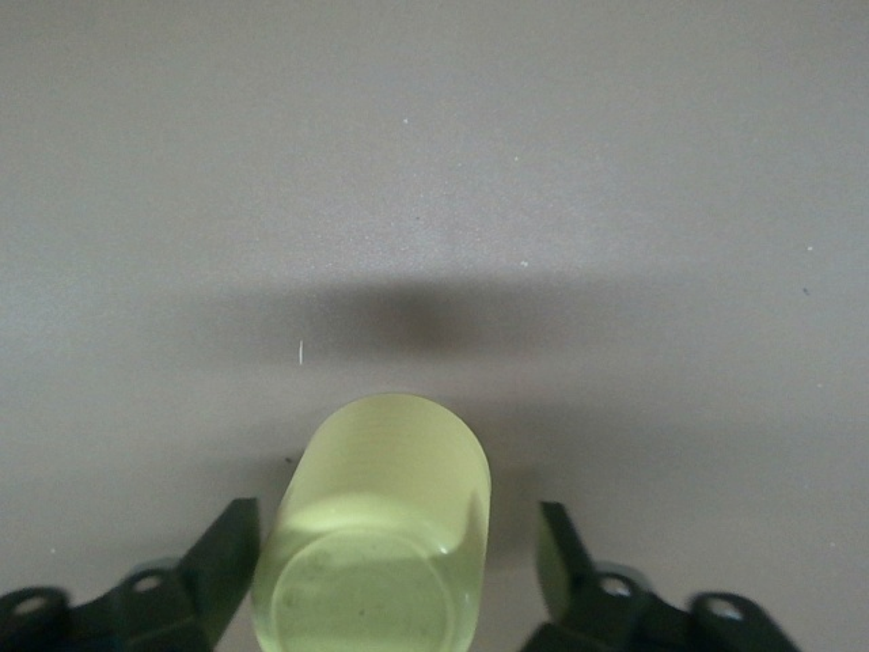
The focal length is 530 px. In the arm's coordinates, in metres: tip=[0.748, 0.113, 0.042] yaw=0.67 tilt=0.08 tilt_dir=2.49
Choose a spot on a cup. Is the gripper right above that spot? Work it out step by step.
Cup: at (389, 461)
Going straight down, the gripper lands at: (403, 519)
Offset right in the picture ≈ -0.001 m
Offset up in the picture ≈ 0.024 m
Picture right, in the arm's axes = (cos(yaw), sin(yaw)) = (cos(0.67), sin(0.67)) = (0.784, 0.621)
Picture up, in the arm's axes = (-sin(yaw), cos(yaw)) = (-0.621, 0.784)
Move = offset right * picture right + offset up * picture up = -0.001 * (0.784, 0.621) + 0.024 * (-0.621, 0.784) = (-0.016, 0.018) m
Target = tip + move = (0.748, 0.113) + (-0.016, 0.018) = (0.732, 0.131) m
Length of the move = sqrt((-0.016)^2 + 0.018^2) = 0.024 m
Lined up (within 0.02 m)? 0.024 >= 0.02, so no
